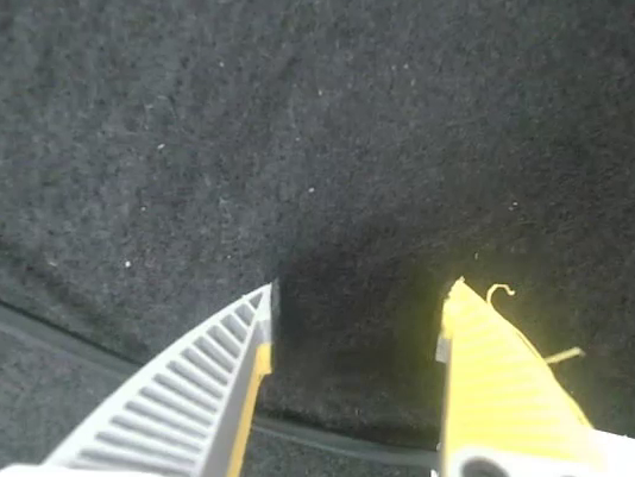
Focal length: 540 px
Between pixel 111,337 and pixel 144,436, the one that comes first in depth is pixel 144,436.
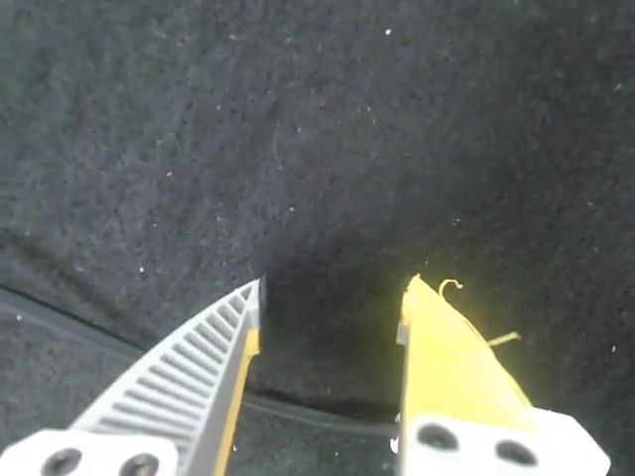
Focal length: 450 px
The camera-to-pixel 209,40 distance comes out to 11.2 centimeters.
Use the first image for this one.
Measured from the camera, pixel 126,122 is 11.5 centimeters away.
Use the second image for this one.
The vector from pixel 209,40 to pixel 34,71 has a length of 4.5 centimeters.
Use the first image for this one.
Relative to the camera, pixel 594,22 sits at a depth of 11.1 centimeters.
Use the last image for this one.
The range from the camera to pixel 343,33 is 11.3 centimeters.
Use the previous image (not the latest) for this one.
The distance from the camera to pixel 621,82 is 11.5 centimeters.
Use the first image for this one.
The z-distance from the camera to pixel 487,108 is 11.6 centimeters.
